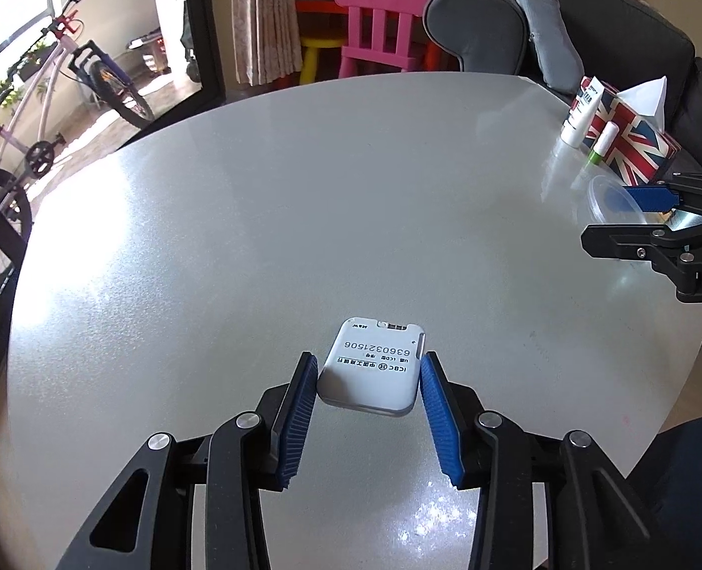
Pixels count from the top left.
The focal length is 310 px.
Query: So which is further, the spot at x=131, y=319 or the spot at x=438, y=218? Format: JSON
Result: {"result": "spot at x=438, y=218"}
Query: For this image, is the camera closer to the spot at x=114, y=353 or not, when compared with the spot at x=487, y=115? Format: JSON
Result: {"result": true}
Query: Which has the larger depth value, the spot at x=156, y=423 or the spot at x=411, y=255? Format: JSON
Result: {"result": "spot at x=411, y=255"}
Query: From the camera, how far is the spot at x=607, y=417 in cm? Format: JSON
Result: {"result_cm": 14.4}
